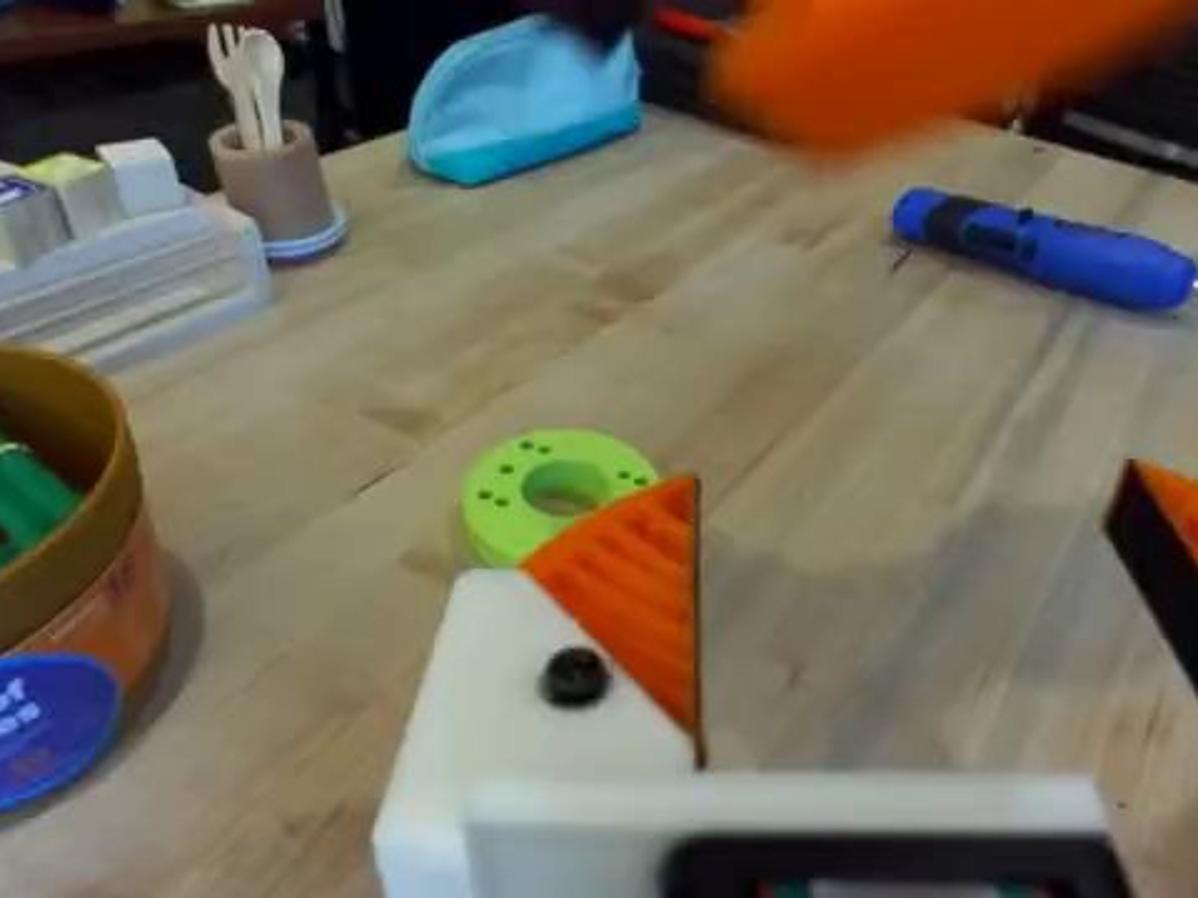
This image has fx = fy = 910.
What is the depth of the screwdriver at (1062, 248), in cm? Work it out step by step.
Real size ≈ 4.2 cm
Endpoints: (1053, 285), (1069, 222)
Apparent size = √((1069 - 1053)² + (285 - 222)²) = 65 px
Depth = focal length × real size / apparent size = 910 × 4.2 / 65 = 58.8 cm
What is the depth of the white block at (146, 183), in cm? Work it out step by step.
Real size ≈ 3.6 cm
Endpoints: (130, 144), (158, 210)
Apparent size = √((158 - 130)² + (210 - 144)²) = 72 px
Depth = focal length × real size / apparent size = 910 × 3.6 / 72 = 45.5 cm
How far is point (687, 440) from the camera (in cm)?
46.5
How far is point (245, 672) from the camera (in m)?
0.33
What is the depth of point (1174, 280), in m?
0.58
